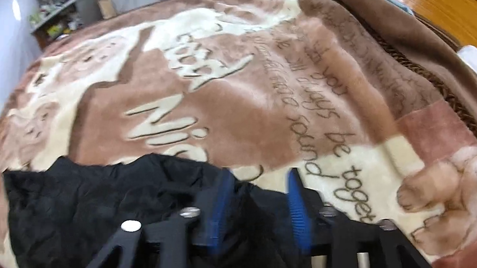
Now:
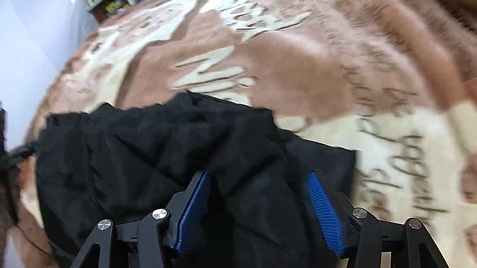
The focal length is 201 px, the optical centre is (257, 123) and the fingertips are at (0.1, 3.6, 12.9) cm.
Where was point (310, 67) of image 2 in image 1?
[259, 119]
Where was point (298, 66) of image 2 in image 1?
[247, 119]
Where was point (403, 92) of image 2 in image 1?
[342, 134]
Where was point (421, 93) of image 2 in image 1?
[358, 132]
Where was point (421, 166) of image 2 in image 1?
[362, 193]
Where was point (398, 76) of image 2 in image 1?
[337, 120]
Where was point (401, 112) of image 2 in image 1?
[341, 151]
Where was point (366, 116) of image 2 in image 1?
[311, 160]
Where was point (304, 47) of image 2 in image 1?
[251, 98]
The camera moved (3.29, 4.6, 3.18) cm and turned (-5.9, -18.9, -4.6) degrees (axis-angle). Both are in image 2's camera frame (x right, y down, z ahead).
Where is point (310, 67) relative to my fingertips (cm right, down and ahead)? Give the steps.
In image 1: (259, 119)
Lens distortion: too large to triangulate
Depth by eye ≈ 27.8 cm
Right of the camera ≈ 7.8 cm
Down from the camera ≈ -8.3 cm
Offset = (right, down, depth) - fingertips = (7.8, -8.3, 27.8) - (0.1, 3.6, 12.9) = (7.7, -11.9, 14.9) cm
Between the fingers? no
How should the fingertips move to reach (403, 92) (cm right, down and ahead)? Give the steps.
In image 1: (342, 134)
Lens distortion: too large to triangulate
Depth by eye ≈ 21.7 cm
Right of the camera ≈ 19.7 cm
Down from the camera ≈ -4.3 cm
Offset = (right, down, depth) - fingertips = (19.7, -4.3, 21.7) - (0.1, 3.6, 12.9) = (19.6, -7.9, 8.8) cm
Between the fingers? no
